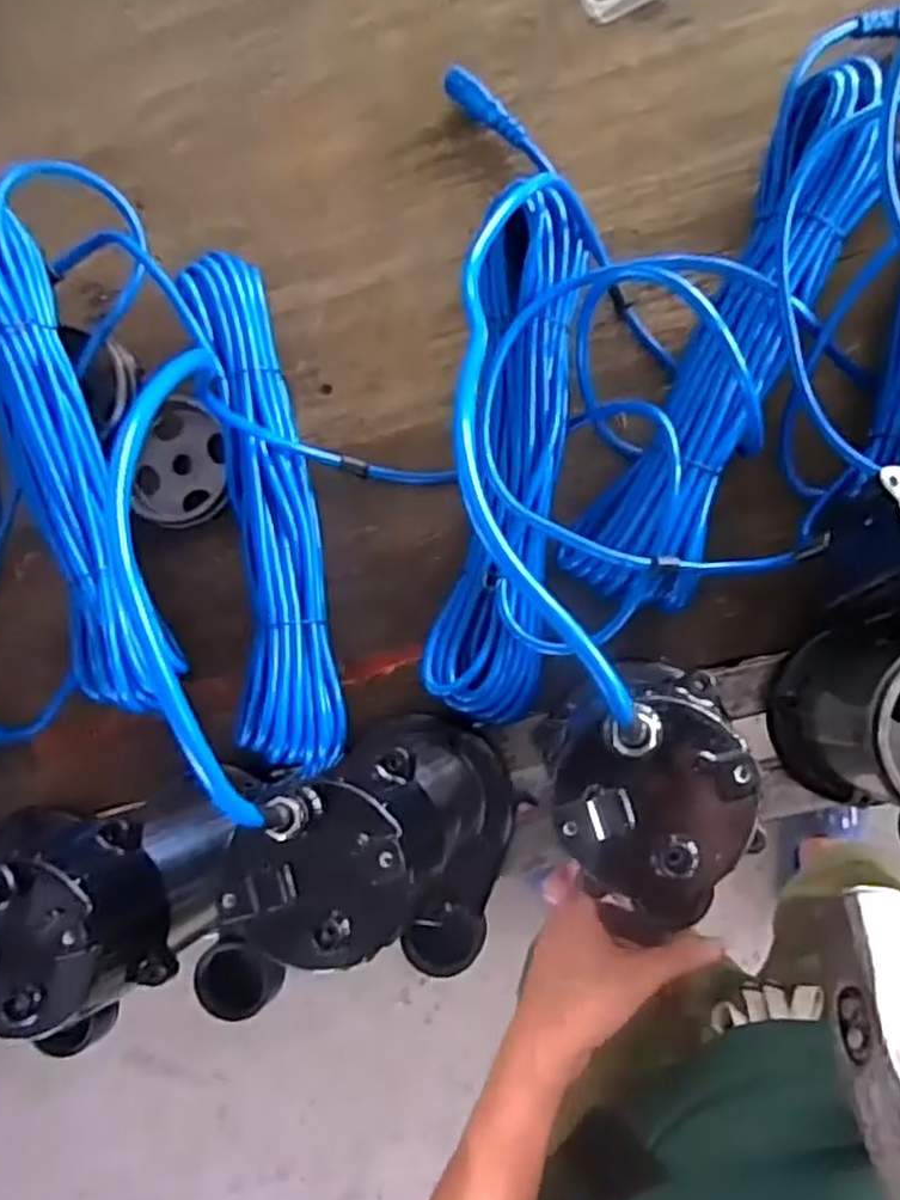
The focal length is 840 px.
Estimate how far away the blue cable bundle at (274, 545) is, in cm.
56.7
